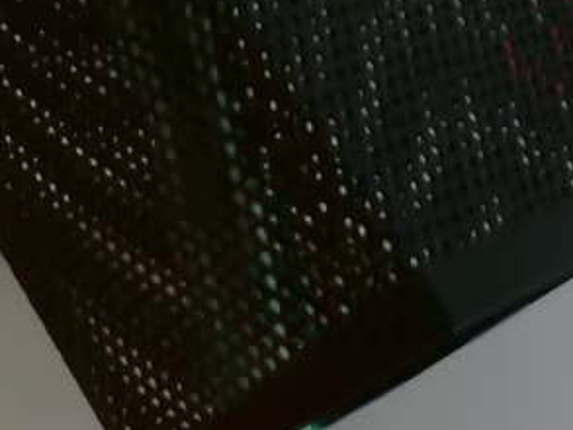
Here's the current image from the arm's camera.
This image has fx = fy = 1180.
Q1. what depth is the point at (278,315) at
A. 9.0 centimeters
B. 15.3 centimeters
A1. B

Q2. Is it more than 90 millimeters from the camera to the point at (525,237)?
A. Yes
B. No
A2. A

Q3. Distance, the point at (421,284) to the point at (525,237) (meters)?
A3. 0.022 meters.

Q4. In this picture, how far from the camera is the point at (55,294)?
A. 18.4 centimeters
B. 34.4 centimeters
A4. A

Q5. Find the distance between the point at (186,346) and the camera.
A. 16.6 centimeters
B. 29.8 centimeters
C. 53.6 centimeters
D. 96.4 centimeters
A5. A

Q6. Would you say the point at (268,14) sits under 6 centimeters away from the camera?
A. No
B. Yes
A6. A

